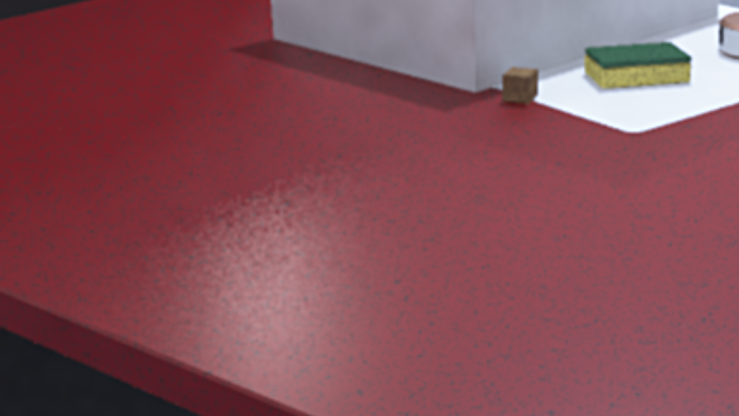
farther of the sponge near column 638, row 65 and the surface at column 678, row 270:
sponge near column 638, row 65
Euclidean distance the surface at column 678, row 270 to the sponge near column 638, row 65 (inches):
16.0
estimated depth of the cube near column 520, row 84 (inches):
44.9
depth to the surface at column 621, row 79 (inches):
46.3
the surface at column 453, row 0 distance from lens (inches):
46.1
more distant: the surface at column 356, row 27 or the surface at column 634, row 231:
surface at column 356, row 27
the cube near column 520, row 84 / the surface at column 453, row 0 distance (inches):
4.1
